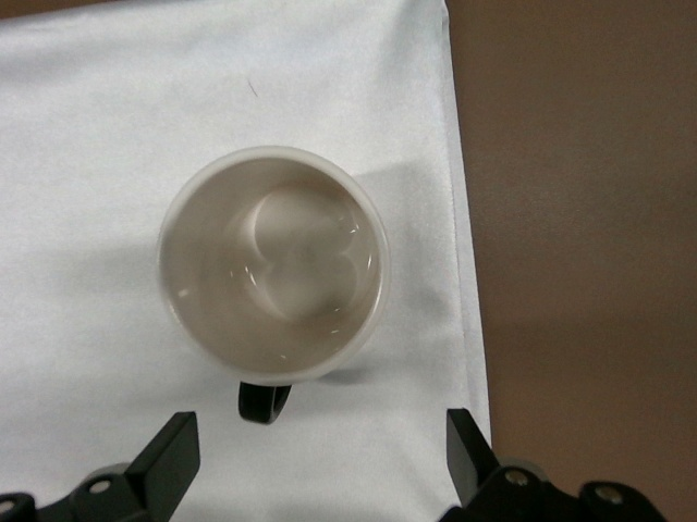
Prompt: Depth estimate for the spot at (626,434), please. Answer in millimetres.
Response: 249

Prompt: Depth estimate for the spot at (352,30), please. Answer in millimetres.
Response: 237

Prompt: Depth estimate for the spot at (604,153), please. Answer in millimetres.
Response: 239

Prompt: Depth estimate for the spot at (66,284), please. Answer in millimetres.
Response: 263

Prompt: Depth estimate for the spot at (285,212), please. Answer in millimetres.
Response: 250

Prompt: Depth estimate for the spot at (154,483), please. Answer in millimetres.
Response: 116

